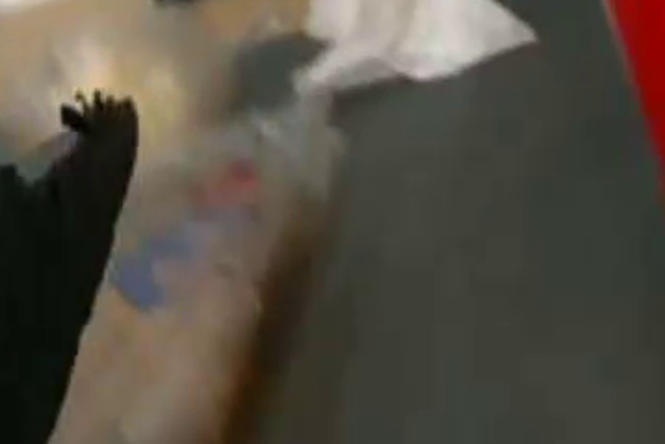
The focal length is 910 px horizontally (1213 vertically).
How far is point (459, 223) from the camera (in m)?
0.355
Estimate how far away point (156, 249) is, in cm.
34.9
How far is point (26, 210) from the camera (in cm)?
9.4
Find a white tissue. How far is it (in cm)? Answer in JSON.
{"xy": [389, 13], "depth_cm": 47.2}
